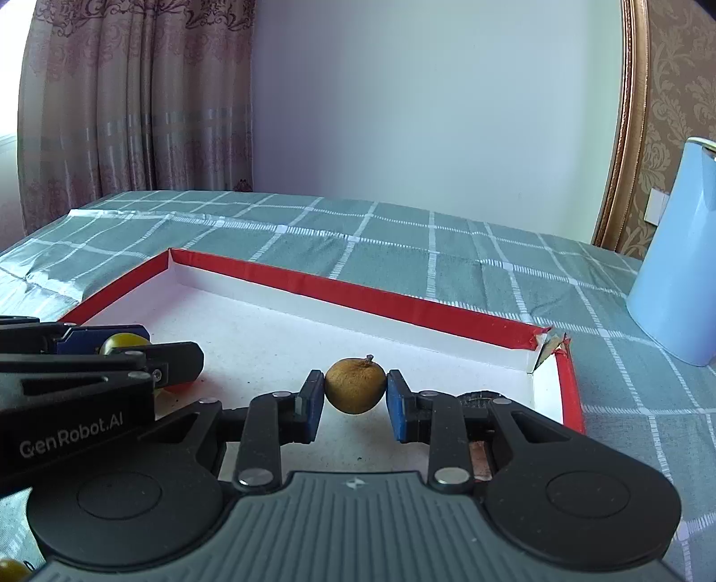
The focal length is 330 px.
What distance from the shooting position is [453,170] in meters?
0.90

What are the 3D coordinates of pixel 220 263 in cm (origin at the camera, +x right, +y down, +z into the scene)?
(-10.7, -2.9, 25.1)

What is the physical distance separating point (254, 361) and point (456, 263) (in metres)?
0.24

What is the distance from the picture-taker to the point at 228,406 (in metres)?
0.17

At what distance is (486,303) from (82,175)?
1.00 m

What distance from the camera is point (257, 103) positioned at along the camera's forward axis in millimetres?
1067

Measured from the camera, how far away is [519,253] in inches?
15.59

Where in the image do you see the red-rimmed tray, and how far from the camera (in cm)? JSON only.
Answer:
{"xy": [403, 306], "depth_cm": 21.7}

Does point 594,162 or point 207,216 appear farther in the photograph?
point 594,162

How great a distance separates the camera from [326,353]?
0.21m

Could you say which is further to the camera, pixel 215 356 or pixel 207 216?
pixel 207 216

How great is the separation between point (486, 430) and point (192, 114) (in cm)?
123.1

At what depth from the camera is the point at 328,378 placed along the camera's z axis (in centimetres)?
13.6

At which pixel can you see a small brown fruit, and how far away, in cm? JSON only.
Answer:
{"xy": [355, 385], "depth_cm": 13.2}

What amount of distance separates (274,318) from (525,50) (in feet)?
3.12

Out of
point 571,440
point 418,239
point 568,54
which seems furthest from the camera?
point 568,54

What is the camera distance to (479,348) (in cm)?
20.9

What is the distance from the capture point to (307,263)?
1.071 ft

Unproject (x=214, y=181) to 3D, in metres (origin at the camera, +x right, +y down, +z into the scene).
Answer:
(-0.520, -0.433, 1.106)
